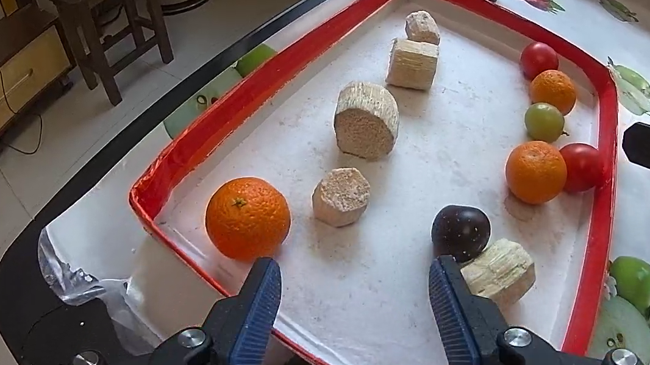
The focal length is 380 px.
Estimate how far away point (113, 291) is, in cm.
13.4
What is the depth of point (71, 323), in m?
0.127
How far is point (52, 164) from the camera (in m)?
1.039
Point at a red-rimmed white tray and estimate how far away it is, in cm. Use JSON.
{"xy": [603, 133], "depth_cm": 23.2}
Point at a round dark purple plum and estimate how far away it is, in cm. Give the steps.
Position in the image: (461, 235)
Edge pixels: (431, 227), (488, 241)
Apparent span = √((488 - 431)² + (241 - 227)²) = 59 px
Real span ≈ 2.7 cm
Depth = focal length × real span / apparent span = 380 × 2.7 / 59 = 17.4 cm
